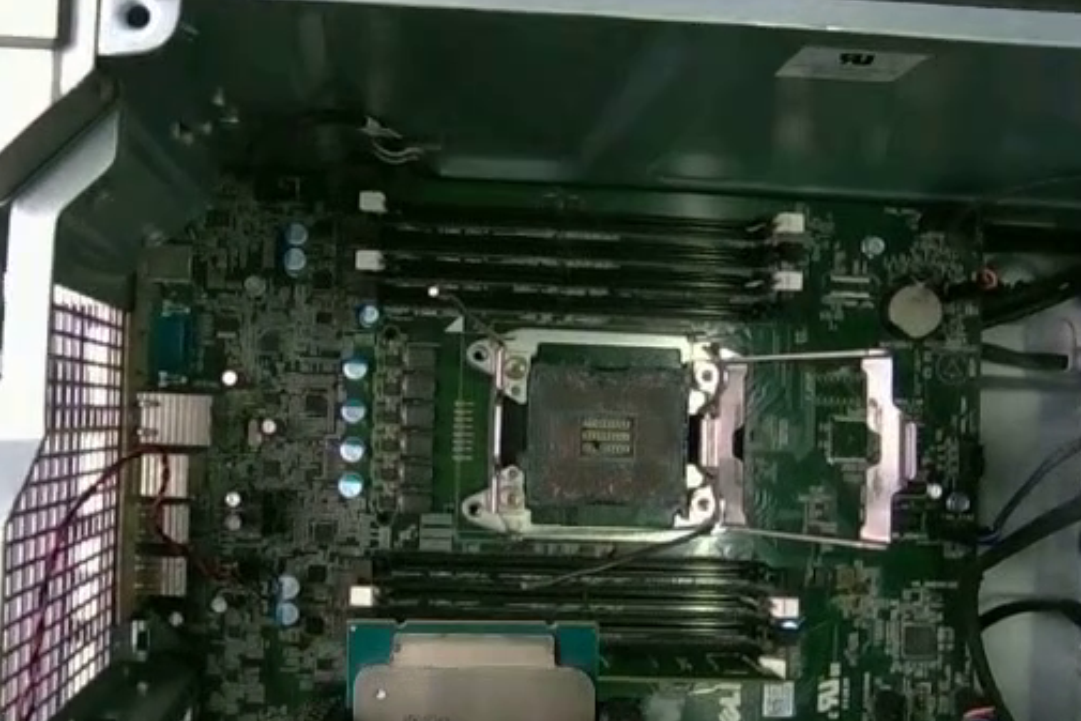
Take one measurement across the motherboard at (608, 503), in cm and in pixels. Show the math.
Actual span ≈ 30.1 cm
Opposite edges: (141, 479), (974, 522)
Span in pixels = √((974 - 141)² + (522 - 479)²) = 834 px
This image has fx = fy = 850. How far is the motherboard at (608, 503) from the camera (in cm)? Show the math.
Depth = focal length · actual span / span in pixels = 850 · 30.1 / 834 = 30.7 cm
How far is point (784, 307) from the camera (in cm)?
30.9
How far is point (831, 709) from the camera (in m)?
0.312
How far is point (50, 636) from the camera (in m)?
0.202
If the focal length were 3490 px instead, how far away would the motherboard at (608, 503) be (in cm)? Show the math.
Depth = focal length · actual span / span in pixels = 3490 · 30.1 / 834 = 126.0 cm
